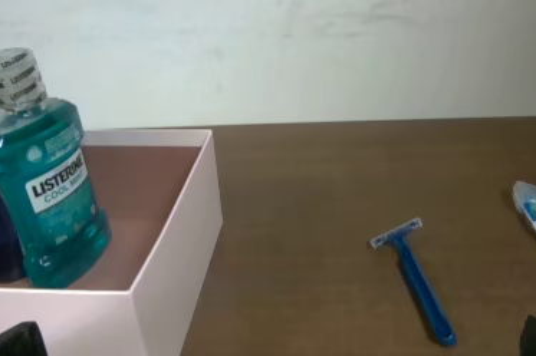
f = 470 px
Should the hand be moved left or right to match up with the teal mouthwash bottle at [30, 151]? Left
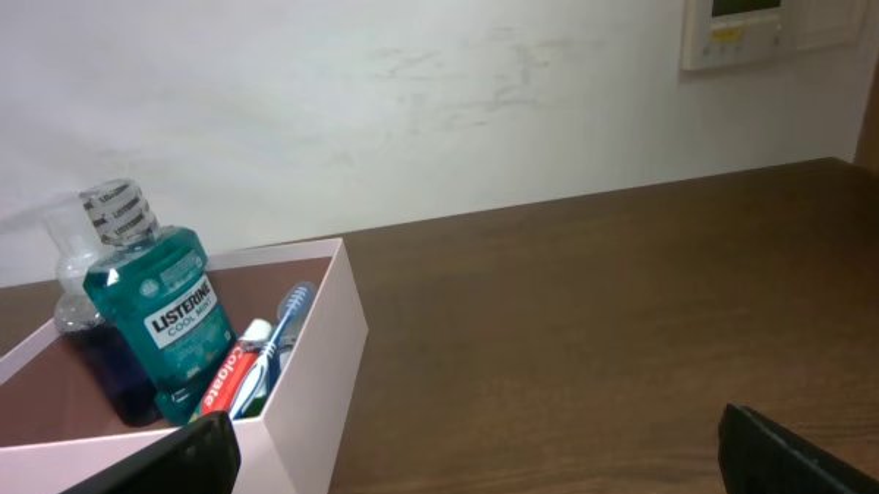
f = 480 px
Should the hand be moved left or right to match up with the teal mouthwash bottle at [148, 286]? Left
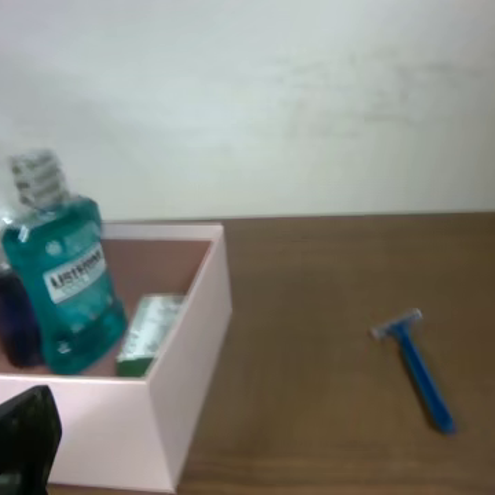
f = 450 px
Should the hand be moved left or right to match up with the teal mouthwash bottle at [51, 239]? Left
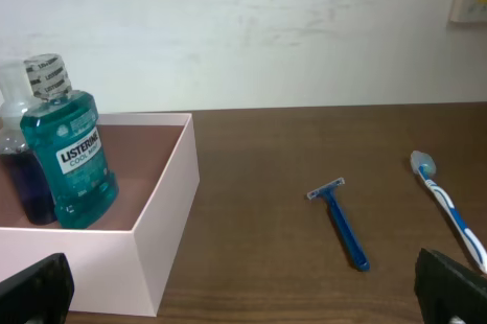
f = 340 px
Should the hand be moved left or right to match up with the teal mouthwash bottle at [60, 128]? Left
